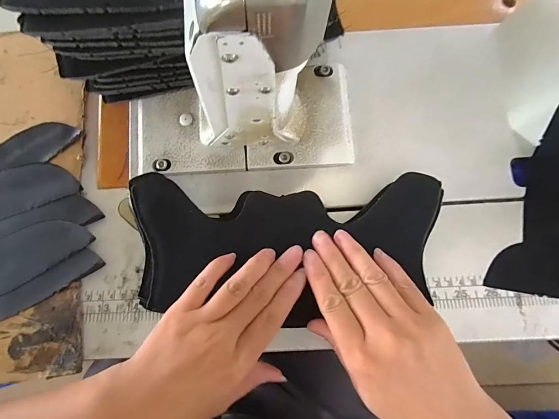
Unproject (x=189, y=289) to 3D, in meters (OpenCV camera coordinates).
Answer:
(-0.066, 0.058, 0.227)

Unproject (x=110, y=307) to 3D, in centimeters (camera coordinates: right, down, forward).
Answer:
(-14.5, 8.4, 26.5)

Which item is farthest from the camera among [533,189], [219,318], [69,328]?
[533,189]

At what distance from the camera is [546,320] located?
0.919 feet

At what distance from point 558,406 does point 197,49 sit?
1360 millimetres

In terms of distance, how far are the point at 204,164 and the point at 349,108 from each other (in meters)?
0.149

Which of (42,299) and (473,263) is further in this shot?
(473,263)

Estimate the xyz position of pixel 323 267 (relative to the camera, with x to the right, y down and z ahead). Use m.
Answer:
(0.032, 0.044, 0.242)

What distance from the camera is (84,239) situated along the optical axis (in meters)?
0.274

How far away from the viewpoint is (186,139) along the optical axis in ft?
0.962

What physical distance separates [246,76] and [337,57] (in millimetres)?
174

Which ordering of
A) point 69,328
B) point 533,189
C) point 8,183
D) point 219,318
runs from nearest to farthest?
1. point 219,318
2. point 69,328
3. point 8,183
4. point 533,189

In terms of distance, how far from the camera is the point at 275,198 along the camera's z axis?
27.1 cm

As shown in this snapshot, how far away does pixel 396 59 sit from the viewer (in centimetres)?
32.5

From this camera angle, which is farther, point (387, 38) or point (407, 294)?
point (387, 38)

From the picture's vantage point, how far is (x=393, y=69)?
32.4cm

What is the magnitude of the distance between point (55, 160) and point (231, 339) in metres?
0.242

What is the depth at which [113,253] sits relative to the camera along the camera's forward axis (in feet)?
0.904

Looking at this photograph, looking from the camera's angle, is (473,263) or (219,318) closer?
(219,318)

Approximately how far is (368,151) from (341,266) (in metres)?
0.125

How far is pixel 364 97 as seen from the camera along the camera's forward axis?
1.049 feet

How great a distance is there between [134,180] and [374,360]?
0.228 m

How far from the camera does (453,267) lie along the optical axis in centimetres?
29.0
